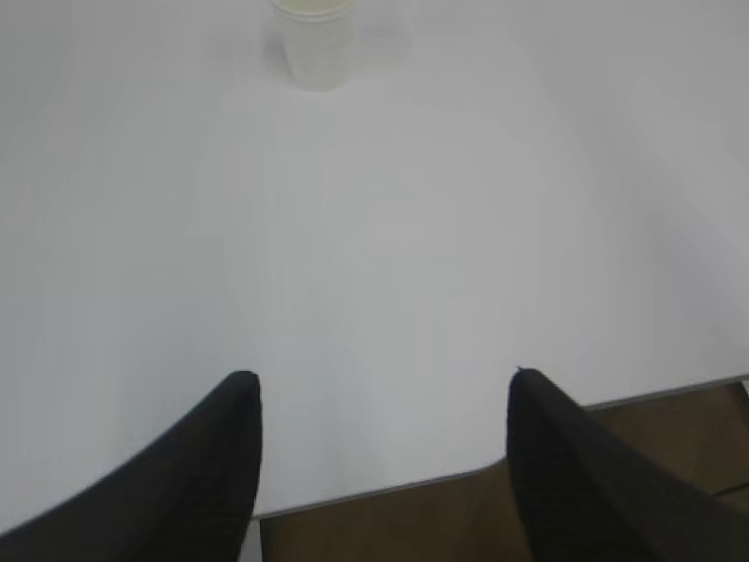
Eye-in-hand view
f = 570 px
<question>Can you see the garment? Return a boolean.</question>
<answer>false</answer>
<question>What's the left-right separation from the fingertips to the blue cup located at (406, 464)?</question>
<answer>This photo doesn't show any blue cup.</answer>
